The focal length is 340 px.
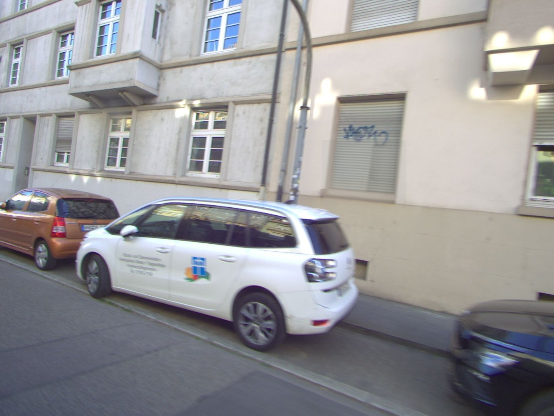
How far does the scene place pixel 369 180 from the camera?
783 cm

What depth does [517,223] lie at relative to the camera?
5829 mm

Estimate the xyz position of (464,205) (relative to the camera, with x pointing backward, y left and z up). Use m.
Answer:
(-6.25, -3.35, 0.04)

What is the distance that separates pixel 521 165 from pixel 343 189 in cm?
312

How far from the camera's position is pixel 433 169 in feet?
21.5

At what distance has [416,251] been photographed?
6536 millimetres

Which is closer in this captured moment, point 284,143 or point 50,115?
point 284,143

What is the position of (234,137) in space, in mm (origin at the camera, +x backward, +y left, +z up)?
(-8817, 1091, 1741)

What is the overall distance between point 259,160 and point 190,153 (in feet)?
8.33

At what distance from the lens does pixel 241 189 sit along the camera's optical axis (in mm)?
8493

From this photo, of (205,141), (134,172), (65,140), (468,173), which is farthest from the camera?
(65,140)

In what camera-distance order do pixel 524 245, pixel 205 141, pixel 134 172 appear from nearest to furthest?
pixel 524 245 < pixel 134 172 < pixel 205 141

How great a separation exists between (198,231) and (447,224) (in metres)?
4.54

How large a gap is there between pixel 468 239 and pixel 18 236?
8.49 metres

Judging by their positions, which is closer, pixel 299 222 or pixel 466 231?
pixel 299 222

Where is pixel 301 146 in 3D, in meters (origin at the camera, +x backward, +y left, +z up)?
(-7.34, -0.51, 1.25)

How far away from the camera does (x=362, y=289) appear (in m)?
6.91

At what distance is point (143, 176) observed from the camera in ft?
34.0

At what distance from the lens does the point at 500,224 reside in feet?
19.5

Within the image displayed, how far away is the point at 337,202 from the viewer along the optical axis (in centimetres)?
732

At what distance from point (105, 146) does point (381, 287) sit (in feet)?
32.6

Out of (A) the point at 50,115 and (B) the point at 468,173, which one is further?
(A) the point at 50,115

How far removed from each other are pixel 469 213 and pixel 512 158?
110 cm
